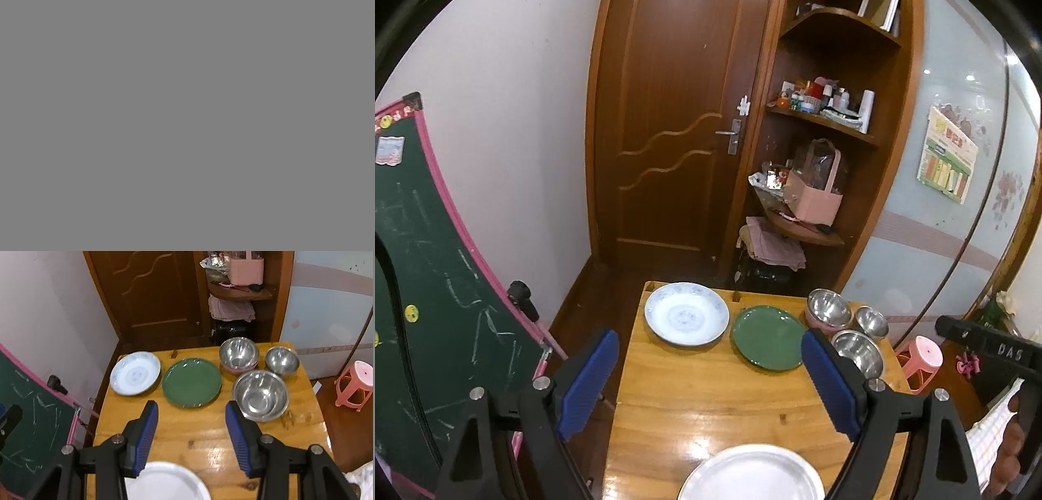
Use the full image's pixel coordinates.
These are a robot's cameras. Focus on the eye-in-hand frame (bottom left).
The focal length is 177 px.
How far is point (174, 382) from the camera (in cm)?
52.9
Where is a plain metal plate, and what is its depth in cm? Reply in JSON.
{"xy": [166, 498], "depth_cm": 30.9}
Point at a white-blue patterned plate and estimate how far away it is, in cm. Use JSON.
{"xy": [135, 373], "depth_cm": 57.9}
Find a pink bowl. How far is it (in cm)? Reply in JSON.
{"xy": [238, 354], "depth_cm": 53.0}
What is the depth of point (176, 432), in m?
0.43
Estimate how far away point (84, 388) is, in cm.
110.9
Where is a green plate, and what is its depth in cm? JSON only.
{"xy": [191, 381], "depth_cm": 52.5}
